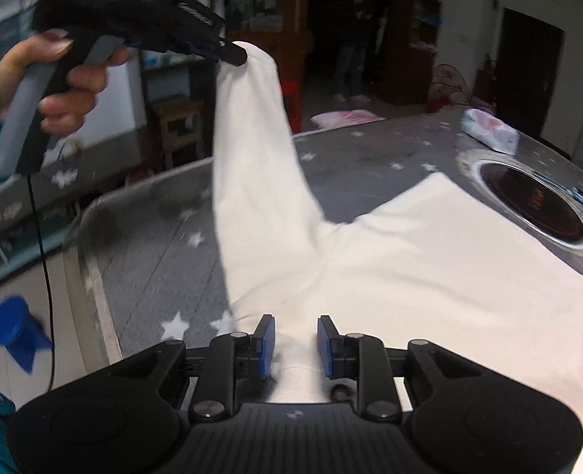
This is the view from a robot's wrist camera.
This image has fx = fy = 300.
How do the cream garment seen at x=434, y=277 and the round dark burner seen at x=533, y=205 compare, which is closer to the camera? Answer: the cream garment
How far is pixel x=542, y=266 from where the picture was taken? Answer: 0.233 metres
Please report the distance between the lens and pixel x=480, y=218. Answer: 0.289 metres
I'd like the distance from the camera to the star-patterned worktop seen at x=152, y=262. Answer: 0.230 metres
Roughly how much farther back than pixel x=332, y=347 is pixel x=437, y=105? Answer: 3.038 metres
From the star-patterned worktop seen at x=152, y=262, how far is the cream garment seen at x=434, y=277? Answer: 0.236 metres
